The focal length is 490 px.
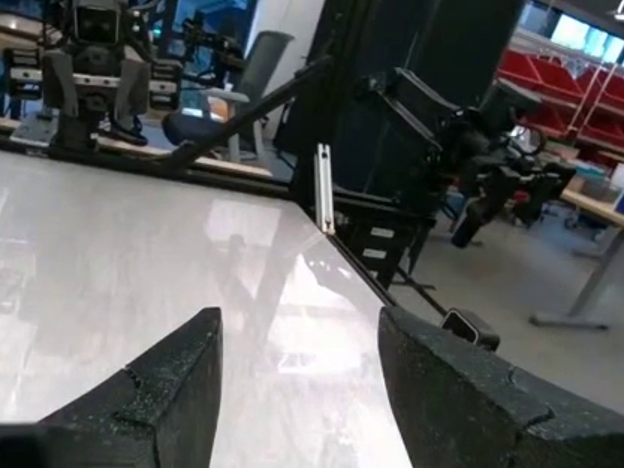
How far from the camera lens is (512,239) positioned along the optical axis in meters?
4.700

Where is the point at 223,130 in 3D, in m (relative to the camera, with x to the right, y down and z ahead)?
(-0.138, -0.159, 0.744)

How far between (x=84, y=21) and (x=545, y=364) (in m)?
2.700

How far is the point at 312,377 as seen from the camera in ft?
1.316

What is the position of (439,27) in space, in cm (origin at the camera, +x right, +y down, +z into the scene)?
(74.7, -123.2, 301.4)

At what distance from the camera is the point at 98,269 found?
17.43 inches

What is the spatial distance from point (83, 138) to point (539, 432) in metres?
0.738

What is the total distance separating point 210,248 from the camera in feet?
1.849

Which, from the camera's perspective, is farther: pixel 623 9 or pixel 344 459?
pixel 623 9

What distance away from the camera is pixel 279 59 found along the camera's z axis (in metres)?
2.653

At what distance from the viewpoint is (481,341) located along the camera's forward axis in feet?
1.464

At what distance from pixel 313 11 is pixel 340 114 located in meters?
3.961

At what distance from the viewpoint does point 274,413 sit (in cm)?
34.6

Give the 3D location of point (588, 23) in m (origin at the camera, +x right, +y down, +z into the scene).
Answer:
(2.639, -2.028, 5.003)

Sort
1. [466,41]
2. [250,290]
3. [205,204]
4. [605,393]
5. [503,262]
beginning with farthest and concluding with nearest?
1. [503,262]
2. [466,41]
3. [605,393]
4. [205,204]
5. [250,290]

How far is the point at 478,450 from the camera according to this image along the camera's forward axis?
7.0 centimetres

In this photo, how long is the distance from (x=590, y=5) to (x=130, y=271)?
19.134 feet

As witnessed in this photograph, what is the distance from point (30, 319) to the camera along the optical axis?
13.66 inches

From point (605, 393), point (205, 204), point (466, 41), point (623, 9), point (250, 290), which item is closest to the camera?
point (250, 290)

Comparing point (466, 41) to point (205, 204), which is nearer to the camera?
point (205, 204)

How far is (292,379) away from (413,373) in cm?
31.6

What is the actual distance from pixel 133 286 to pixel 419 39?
10.093 ft
